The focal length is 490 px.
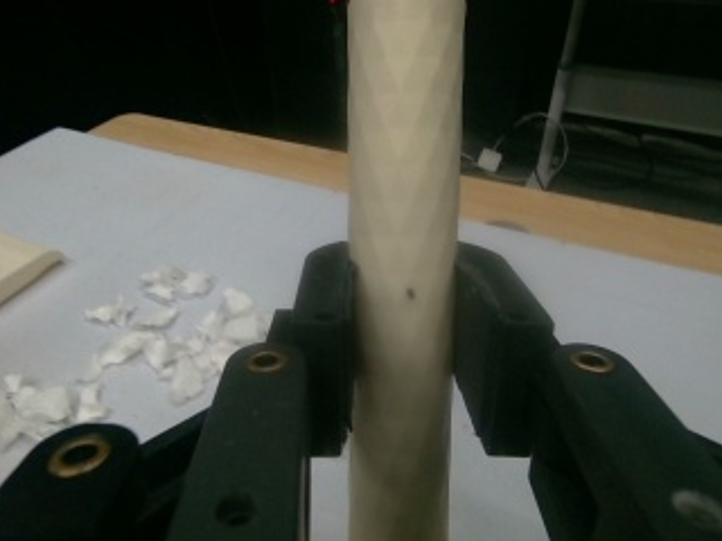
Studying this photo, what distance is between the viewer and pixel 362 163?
0.089 m

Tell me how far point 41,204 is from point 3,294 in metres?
0.141

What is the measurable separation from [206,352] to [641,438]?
29.0cm

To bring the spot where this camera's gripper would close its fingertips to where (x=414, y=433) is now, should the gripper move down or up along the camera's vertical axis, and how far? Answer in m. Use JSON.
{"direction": "down", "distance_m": 0.025}

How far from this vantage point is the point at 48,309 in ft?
1.157

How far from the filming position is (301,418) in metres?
0.061

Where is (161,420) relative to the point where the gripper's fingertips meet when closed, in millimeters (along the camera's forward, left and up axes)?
(166, 122, -79)

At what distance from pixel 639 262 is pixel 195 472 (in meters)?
0.374

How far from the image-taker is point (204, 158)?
0.544 meters

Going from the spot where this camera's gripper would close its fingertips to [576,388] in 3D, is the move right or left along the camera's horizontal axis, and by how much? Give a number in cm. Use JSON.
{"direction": "right", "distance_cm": 2.0}

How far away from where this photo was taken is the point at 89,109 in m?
1.200

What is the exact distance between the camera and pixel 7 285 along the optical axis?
35.8 cm

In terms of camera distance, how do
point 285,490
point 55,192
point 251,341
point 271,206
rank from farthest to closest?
point 55,192, point 271,206, point 251,341, point 285,490

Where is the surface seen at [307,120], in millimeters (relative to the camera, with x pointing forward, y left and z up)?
(1743, 188, 534)

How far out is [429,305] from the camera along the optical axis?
3.57 inches

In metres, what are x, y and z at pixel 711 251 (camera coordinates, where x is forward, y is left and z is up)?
(0.385, -0.277, 0.015)

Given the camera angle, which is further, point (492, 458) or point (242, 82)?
point (242, 82)

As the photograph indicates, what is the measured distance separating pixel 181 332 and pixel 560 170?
1.616m

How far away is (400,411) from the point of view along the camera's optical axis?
0.305 feet

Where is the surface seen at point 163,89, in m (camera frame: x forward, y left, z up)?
(1.348, 0.545, 0.502)

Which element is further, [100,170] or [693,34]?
[693,34]

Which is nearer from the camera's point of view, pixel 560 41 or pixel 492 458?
pixel 492 458

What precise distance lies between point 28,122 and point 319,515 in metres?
1.200

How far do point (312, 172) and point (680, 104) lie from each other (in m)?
1.381

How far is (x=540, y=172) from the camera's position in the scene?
1612mm

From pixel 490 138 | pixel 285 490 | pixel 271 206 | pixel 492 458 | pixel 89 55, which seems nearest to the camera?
pixel 285 490

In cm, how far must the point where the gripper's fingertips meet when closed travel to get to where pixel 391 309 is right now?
2.2
